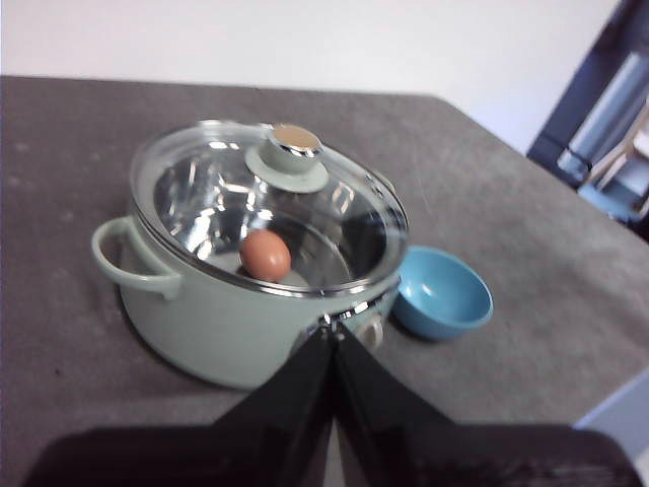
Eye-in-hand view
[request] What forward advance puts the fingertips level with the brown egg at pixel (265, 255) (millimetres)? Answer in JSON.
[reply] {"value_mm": 269}
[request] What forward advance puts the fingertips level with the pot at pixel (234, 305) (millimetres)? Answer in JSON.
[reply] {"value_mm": 164}
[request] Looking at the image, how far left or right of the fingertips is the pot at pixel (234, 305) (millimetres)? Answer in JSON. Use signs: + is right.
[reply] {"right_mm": -66}
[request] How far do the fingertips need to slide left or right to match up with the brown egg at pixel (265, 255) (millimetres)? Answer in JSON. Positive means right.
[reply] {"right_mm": -60}
